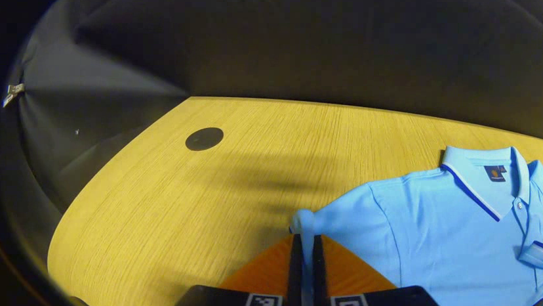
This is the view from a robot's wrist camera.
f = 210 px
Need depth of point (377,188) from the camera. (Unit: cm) Depth: 18.1 cm.
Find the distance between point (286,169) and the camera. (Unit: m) Looks like 0.220 m.
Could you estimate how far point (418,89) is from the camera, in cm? The camera is 22.0 cm from point (418,89).
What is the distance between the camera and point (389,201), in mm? Roughly 168 mm.
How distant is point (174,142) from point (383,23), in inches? They're about 12.2 in apart.
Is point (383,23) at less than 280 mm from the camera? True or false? true
